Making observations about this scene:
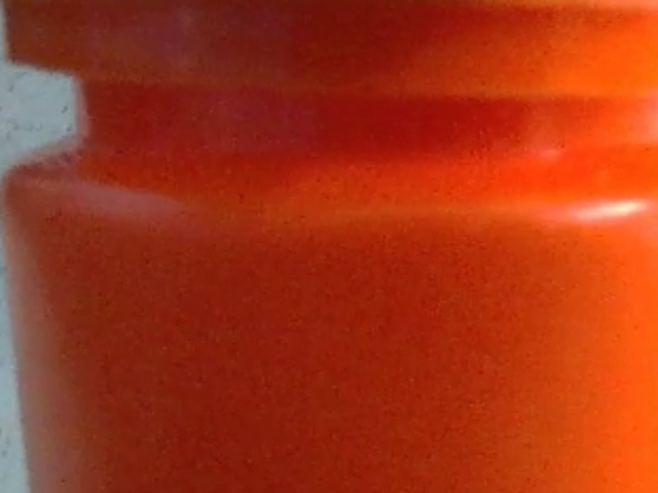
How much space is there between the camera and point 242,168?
0.152 feet

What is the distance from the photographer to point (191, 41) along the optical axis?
0.151 feet

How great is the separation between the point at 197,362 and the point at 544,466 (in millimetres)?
20

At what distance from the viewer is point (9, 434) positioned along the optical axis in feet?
0.861

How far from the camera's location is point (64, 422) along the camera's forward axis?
5.2 cm

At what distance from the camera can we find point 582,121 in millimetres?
45

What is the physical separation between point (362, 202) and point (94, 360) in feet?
0.061

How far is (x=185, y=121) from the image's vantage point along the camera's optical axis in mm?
49

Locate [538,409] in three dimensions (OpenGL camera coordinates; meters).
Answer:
(0.011, -0.009, -0.043)

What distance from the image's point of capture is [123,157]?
5.0 centimetres

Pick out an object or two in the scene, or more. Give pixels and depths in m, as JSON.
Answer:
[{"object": "orange bottle", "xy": [409, 432], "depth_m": 0.044}]

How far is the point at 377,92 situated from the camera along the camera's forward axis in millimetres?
44

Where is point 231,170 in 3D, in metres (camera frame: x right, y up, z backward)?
(-0.005, 0.004, -0.046)
